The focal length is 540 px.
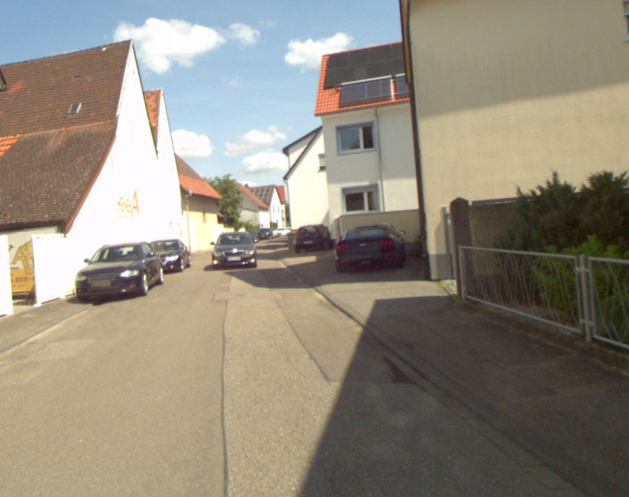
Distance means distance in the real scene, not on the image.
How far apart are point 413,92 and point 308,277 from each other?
683cm

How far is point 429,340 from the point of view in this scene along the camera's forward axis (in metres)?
7.76

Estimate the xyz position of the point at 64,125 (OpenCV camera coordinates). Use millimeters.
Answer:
(-10342, -5062, 20742)

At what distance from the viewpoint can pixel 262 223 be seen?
7693 centimetres

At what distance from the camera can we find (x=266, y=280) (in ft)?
56.9

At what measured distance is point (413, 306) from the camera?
10.3 metres

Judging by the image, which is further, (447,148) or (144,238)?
(144,238)

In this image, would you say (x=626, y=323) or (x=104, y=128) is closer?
(x=626, y=323)

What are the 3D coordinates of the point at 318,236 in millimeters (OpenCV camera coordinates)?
(-102, -641, 29587)

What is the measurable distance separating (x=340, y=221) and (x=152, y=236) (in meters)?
10.1

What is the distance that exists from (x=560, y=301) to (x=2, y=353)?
26.0ft

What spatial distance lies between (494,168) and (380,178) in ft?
42.3

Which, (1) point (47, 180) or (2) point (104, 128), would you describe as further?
(2) point (104, 128)

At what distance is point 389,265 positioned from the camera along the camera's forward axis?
15.9 metres

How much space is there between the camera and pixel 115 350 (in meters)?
7.76

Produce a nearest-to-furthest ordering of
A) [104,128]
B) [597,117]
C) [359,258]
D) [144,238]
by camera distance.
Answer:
[597,117] < [359,258] < [104,128] < [144,238]

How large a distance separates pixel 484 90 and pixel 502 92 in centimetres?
34

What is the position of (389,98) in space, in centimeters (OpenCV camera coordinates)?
(300, -665, 2497)

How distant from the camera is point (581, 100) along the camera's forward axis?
12.3 metres

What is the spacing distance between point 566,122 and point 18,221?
13.9 meters

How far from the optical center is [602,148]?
12308mm

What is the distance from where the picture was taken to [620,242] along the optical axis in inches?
319

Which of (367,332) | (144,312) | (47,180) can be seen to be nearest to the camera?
(367,332)
